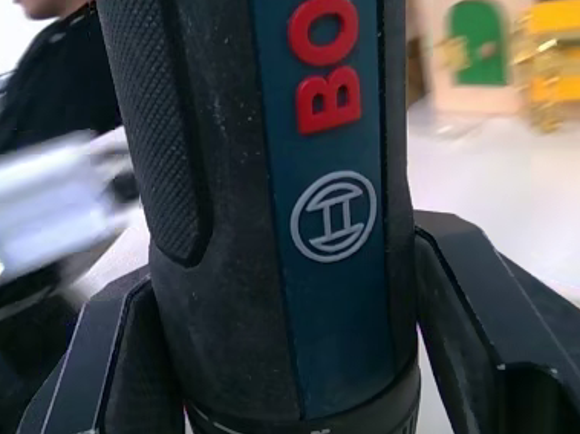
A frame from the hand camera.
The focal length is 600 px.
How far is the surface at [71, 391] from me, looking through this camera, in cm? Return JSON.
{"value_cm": 6}
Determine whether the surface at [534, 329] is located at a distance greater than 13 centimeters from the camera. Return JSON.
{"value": false}
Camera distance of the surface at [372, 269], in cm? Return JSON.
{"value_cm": 7}
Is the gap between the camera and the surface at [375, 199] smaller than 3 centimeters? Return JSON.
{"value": false}
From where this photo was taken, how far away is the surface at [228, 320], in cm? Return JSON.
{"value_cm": 7}
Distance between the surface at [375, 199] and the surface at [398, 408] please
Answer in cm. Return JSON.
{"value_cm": 3}
